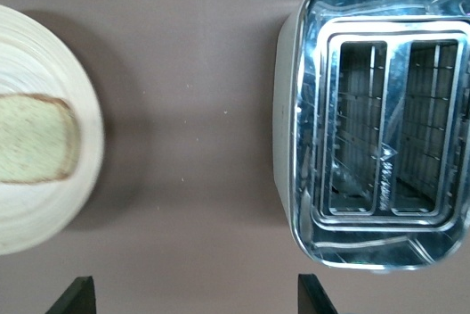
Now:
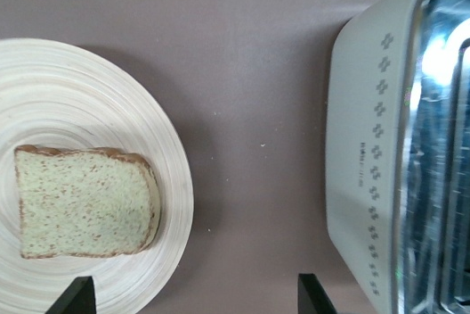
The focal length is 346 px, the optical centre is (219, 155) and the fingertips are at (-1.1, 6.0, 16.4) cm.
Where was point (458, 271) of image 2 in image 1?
[329, 188]
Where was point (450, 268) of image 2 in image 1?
[324, 186]
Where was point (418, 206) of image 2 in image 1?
[303, 144]
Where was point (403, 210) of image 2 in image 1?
[295, 147]
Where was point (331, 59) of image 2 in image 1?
[277, 45]
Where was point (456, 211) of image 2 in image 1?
[326, 147]
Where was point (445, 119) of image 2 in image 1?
[318, 86]
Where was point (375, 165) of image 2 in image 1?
[285, 120]
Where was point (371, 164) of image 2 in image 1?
[284, 120]
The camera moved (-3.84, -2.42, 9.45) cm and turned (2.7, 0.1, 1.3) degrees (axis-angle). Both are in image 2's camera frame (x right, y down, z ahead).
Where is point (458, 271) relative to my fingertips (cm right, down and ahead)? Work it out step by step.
Match in image 1: (329, 188)
Lens distortion: small
Without the rotation = (329, 188) rotated by (-2.7, -0.1, -1.3) degrees = (330, 202)
Shift in x = 330 - 458 = -128 px
Pixels from centre = 330 - 219 = 111 px
Depth = (focal length * move right - pixels from centre * move ahead) / shift = (346 * (-3.84) - 111 * 9.45) / (-128) = (-1328.64 - 1048.95) / (-128) = -2377.59 / (-128) = 18.6 cm
Right of the camera: about 13.1 cm
Down from the camera: about 6.3 cm
Offset = (right, down, depth) - fingertips = (13.1, 6.3, 18.6) - (-1.1, 6.0, 16.4) = (14.2, 0.3, 2.2) cm
Between the fingers? no
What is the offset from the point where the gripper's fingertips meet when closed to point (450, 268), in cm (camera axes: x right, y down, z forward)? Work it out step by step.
Match in image 1: (324, 186)
Lens distortion: small
Without the rotation = (324, 186) rotated by (-2.7, -0.1, -1.3) degrees = (325, 200)
Shift in x = 325 - 450 = -125 px
Pixels from centre = 325 - 219 = 106 px
Depth = (focal length * move right - pixels from centre * move ahead) / shift = (346 * (-3.84) - 106 * 9.45) / (-125) = (-1328.64 - 1001.7) / (-125) = -2330.34 / (-125) = 18.6 cm
Right of the camera: about 12.6 cm
Down from the camera: about 6.2 cm
Offset = (right, down, depth) - fingertips = (12.6, 6.2, 18.6) - (-1.1, 6.0, 16.4) = (13.7, 0.2, 2.2) cm
Between the fingers? no
